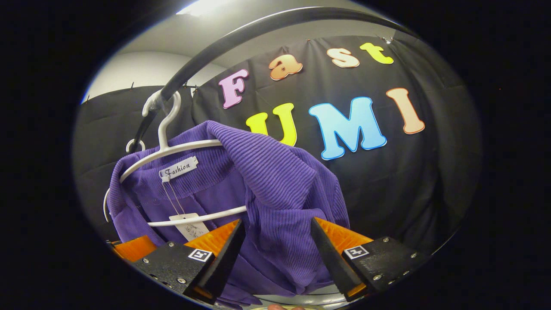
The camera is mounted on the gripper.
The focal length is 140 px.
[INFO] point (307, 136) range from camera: 691 mm
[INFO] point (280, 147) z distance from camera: 150 mm
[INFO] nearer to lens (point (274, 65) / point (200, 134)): point (200, 134)
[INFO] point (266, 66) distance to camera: 755 mm
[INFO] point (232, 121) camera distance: 899 mm
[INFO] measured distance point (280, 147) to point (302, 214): 85 mm
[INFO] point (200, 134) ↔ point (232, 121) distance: 842 mm
